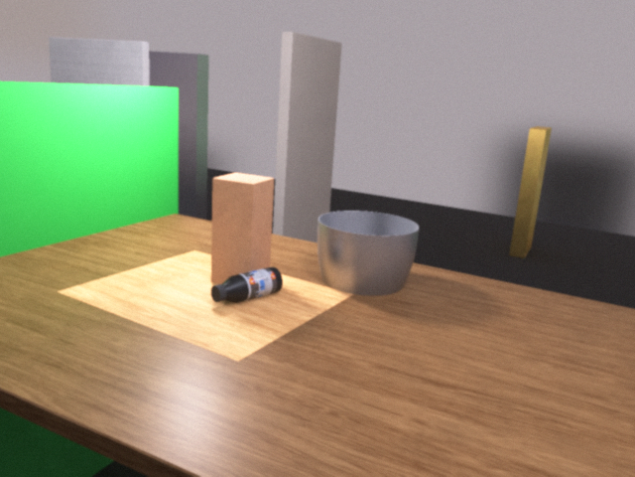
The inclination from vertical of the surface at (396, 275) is 11°.
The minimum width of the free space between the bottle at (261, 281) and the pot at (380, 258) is 101 mm.
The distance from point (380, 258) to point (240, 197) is 287 mm.
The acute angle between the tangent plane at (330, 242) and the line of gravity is 2°.
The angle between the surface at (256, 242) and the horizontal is 90°.
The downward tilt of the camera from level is 15°.
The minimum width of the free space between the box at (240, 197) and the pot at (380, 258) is 93 mm.
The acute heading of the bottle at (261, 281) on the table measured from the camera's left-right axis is 44°.
